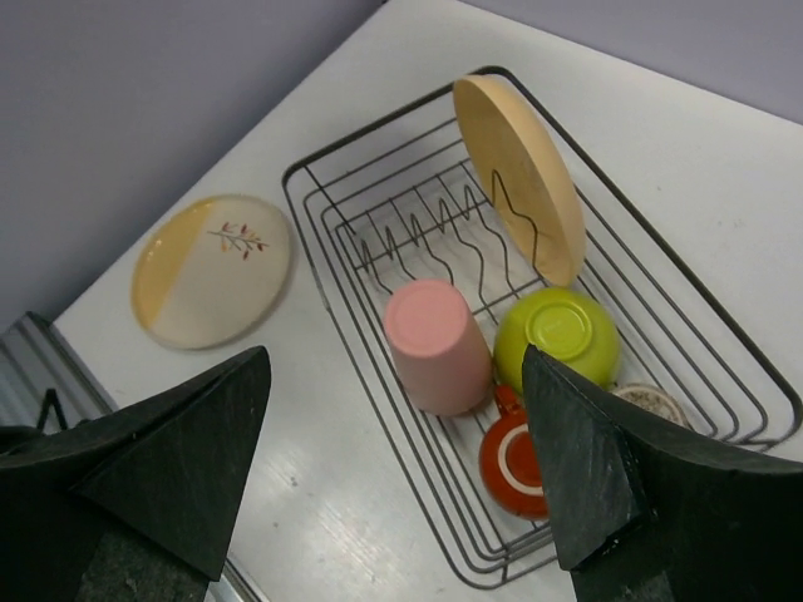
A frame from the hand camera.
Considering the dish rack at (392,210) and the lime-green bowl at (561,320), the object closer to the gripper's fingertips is the lime-green bowl.
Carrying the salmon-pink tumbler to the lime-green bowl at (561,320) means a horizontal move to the right in the frame.
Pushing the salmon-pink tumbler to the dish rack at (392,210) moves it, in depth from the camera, farther
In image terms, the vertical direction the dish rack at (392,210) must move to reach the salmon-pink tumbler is down.
